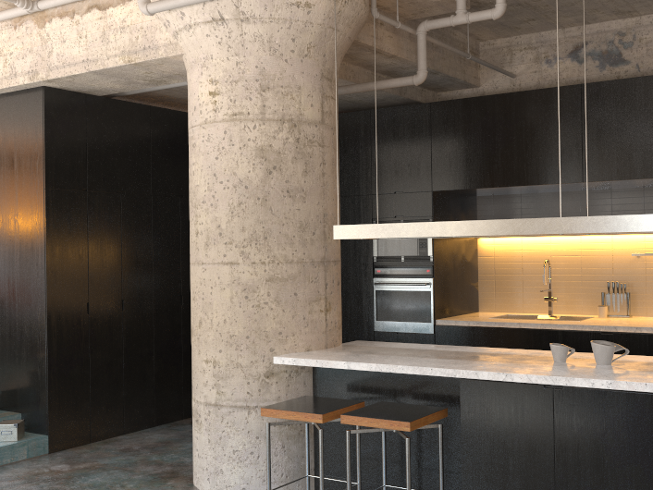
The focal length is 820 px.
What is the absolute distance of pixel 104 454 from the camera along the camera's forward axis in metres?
6.79

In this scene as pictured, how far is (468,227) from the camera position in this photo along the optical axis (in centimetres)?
476

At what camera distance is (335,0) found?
17.5 feet

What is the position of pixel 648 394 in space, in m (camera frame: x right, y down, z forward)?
(1.59, 0.74, 3.97)

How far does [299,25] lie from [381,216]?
2965 millimetres

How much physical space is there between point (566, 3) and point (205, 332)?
4.33 m

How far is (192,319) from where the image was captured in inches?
228

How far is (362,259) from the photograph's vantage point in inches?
323

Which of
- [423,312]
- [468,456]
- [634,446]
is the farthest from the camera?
[423,312]

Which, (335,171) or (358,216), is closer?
(335,171)

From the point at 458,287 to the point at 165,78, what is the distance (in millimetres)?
3509

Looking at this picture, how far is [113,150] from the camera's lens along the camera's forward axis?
7.44 metres

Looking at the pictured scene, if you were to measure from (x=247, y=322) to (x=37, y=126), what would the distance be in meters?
2.79

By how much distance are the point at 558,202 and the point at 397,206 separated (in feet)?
5.32

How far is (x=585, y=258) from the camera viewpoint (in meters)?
7.90

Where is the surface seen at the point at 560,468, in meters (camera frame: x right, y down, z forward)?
(1.22, 1.17, 4.23)

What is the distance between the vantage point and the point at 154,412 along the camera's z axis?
7.78m

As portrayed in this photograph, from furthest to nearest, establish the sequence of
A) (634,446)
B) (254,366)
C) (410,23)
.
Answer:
(410,23), (254,366), (634,446)

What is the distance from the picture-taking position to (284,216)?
18.0 feet

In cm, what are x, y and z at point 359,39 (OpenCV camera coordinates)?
(27, -167, 663)

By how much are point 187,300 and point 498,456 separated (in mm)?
4433

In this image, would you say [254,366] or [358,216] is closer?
[254,366]
